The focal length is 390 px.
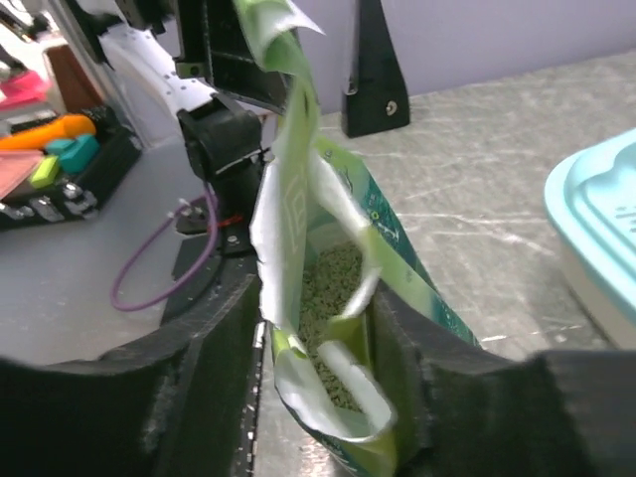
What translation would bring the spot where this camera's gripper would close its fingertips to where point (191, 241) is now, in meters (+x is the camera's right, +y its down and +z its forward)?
(-0.169, -0.011, 0.358)

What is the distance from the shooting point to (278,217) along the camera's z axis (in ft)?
0.438

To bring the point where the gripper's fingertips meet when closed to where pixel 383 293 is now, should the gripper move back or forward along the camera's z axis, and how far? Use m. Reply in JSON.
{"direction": "back", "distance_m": 0.028}

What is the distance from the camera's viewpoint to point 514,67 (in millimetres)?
714

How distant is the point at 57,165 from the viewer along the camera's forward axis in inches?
23.99

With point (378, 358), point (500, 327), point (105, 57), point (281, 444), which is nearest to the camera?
point (378, 358)

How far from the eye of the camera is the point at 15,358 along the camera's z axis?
0.420m

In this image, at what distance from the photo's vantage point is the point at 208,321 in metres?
0.098

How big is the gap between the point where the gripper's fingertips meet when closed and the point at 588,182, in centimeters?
24.4

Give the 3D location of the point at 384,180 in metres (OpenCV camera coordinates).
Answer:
(0.080, -0.076, 0.530)

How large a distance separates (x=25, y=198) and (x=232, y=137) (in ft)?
1.215

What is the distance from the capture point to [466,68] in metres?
0.713

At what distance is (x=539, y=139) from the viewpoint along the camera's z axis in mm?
526

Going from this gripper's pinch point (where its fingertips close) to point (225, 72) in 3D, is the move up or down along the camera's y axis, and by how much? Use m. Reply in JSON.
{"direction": "up", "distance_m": 0.121}

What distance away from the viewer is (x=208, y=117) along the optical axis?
1.452 feet

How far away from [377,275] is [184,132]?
1.268 feet

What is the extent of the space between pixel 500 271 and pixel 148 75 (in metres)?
0.465

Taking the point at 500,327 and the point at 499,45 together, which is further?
the point at 499,45

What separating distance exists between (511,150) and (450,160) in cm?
8.0

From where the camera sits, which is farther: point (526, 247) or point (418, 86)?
point (418, 86)

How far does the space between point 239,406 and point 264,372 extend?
0.797 ft

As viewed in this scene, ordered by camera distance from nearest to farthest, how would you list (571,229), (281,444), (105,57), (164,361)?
(164,361), (571,229), (281,444), (105,57)

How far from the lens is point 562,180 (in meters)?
0.317

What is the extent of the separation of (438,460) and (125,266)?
1.682 ft

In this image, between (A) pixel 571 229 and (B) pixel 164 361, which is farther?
(A) pixel 571 229

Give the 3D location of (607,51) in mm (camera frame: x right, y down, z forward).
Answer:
(512, -336, 701)

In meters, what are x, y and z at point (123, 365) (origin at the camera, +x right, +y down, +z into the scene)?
(-0.035, 0.022, 0.066)
